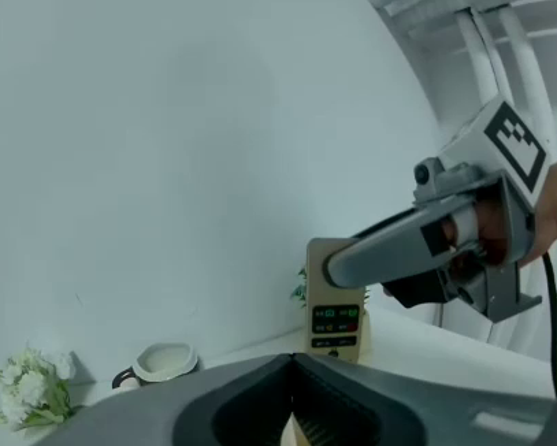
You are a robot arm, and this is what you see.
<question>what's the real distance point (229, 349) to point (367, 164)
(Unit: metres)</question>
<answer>My estimate is 0.573 metres.</answer>
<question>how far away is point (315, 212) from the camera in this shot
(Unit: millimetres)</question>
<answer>It's roughly 456 millimetres from the lens.</answer>
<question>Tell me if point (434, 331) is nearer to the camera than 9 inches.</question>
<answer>No.</answer>
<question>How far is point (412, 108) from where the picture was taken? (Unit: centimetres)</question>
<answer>71.5 centimetres from the camera.</answer>
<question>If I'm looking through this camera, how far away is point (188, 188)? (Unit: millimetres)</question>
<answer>328 millimetres from the camera.</answer>
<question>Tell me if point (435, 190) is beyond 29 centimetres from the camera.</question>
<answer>No.</answer>
